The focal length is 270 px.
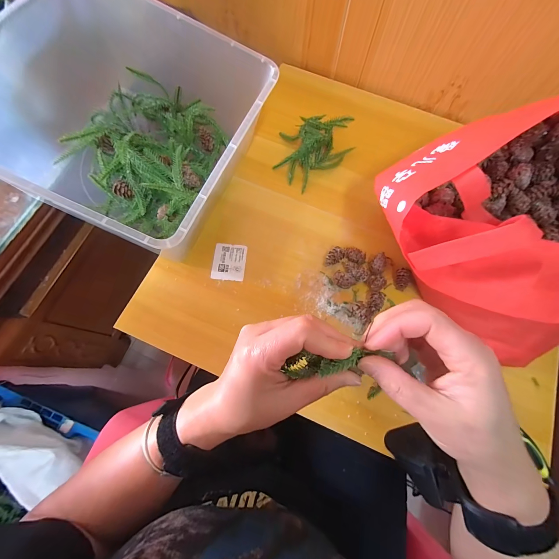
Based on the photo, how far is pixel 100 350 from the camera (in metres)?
0.708

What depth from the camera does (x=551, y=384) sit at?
1.203ft

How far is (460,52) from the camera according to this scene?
1.441 feet

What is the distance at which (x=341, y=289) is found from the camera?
1.319 feet

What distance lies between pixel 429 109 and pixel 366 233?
1.058 feet

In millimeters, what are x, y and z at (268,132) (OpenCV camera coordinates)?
(-20, -271, 498)

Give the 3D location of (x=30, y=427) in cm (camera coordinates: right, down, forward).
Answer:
(-45.3, 27.0, 48.9)

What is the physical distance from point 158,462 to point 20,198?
429 millimetres

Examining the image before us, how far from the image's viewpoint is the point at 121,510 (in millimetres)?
229

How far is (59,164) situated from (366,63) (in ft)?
1.836

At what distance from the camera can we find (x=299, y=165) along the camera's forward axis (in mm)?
464

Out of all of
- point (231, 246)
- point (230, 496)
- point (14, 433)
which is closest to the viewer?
point (230, 496)

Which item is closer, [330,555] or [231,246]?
[330,555]

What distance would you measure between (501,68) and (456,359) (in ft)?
1.794

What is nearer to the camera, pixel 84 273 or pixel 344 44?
pixel 344 44

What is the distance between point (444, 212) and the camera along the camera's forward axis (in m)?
0.317

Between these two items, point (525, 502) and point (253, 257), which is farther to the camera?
point (253, 257)

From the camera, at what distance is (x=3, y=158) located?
1.268 ft

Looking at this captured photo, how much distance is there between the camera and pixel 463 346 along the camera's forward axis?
154 millimetres

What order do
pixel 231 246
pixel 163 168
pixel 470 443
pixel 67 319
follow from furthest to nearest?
1. pixel 67 319
2. pixel 231 246
3. pixel 163 168
4. pixel 470 443

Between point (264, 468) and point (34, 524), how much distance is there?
0.287 metres

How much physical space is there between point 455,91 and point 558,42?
13.0 cm

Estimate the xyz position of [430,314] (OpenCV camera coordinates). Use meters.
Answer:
(0.088, 0.021, 0.157)
